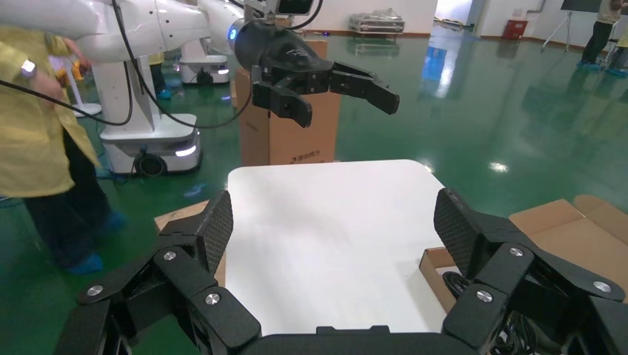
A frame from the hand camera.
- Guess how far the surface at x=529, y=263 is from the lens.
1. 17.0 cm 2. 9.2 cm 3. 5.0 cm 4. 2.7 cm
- 2
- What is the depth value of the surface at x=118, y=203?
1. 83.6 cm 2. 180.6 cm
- 2
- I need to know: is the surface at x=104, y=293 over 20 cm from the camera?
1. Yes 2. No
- 2
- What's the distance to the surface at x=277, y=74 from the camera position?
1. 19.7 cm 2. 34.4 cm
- 2
